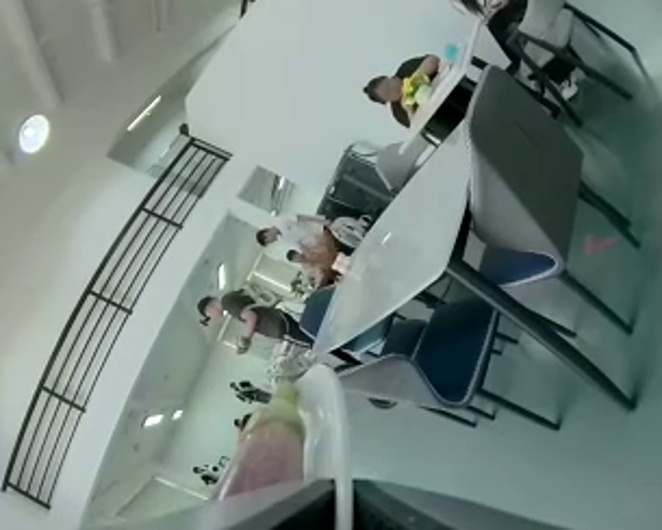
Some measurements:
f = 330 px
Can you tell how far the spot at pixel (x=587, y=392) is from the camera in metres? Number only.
0.83
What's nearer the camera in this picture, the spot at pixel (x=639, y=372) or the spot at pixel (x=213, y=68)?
spot at pixel (x=639, y=372)
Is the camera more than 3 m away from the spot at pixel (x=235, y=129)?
Yes.
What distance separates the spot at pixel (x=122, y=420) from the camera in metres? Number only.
4.01
